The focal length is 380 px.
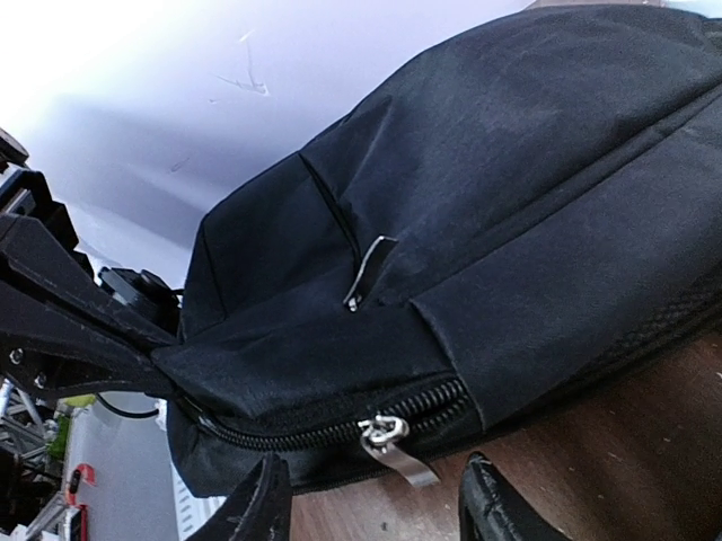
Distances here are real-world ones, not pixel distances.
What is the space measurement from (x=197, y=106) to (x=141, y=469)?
492mm

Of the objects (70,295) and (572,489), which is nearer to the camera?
(70,295)

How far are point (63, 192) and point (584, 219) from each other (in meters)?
0.653

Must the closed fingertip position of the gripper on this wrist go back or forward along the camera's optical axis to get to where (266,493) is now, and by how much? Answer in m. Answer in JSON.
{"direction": "back", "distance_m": 0.020}

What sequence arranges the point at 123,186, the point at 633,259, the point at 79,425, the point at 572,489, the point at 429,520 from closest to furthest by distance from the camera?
the point at 633,259 < the point at 572,489 < the point at 429,520 < the point at 123,186 < the point at 79,425

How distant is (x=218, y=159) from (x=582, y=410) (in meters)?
0.539

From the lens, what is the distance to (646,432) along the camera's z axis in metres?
0.145

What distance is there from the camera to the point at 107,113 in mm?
427

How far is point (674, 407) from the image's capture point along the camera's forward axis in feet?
0.467

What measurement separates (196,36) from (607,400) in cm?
58.3

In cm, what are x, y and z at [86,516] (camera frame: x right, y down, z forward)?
(-43.2, 38.3, 38.9)

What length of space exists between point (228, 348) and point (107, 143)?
518 mm

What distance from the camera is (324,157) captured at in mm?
313

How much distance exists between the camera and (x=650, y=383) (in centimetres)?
15.7

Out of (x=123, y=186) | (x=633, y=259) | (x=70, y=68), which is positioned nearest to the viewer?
(x=633, y=259)

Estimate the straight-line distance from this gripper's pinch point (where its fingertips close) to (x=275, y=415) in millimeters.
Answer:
30

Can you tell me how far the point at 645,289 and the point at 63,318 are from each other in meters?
0.178

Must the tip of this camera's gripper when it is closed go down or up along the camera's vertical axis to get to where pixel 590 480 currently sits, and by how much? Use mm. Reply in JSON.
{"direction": "down", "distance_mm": 53}

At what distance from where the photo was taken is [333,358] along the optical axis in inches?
4.00

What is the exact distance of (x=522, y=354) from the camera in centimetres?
9.2

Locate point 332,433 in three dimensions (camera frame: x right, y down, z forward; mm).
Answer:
(-9, 43, 94)

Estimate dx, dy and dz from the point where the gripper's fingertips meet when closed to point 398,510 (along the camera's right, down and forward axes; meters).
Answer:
(0.018, 0.092, 0.108)

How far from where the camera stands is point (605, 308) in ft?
0.303

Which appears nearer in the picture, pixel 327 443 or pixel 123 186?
pixel 327 443

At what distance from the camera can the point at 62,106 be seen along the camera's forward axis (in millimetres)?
394

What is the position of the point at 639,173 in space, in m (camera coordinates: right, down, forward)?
(0.093, -0.032, 0.105)
